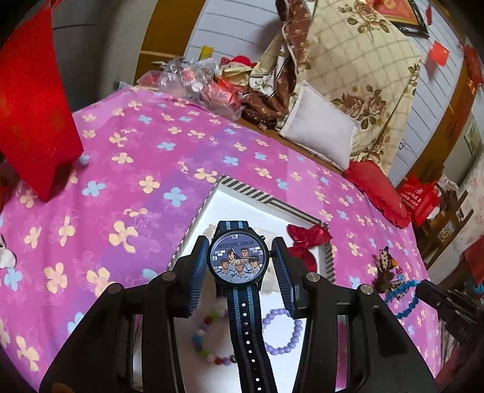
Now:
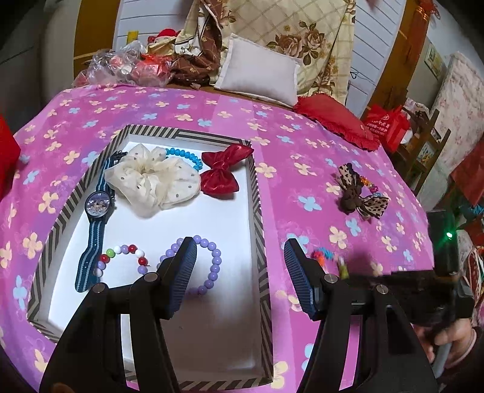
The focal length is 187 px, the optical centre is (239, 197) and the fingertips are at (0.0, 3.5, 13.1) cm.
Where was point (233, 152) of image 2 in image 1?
[316, 234]
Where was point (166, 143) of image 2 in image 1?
[256, 205]
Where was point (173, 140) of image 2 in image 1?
[264, 205]
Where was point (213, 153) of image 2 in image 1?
[297, 227]
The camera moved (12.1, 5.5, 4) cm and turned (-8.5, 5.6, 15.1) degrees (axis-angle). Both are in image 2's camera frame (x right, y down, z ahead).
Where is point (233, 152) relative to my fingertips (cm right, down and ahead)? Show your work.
In image 1: (316, 234)
Lens distortion: too large to triangulate
Estimated depth ≈ 28.1 cm
Right of the camera ≈ -0.8 cm
Down from the camera ≈ -7.0 cm
Offset = (right, down, depth) - fingertips = (-0.8, -7.0, 28.1) - (0.0, 3.5, 13.1) = (-0.8, -10.5, 15.0) cm
Between the fingers? no
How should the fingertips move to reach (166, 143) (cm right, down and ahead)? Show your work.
In image 1: (256, 205)
Lens distortion: too large to triangulate
Estimated depth ≈ 29.8 cm
Right of the camera ≈ -12.7 cm
Down from the camera ≈ -9.4 cm
Offset = (right, down, depth) - fingertips = (-12.7, -9.4, 29.8) - (0.0, 3.5, 13.1) = (-12.7, -12.9, 16.7) cm
Between the fingers? no
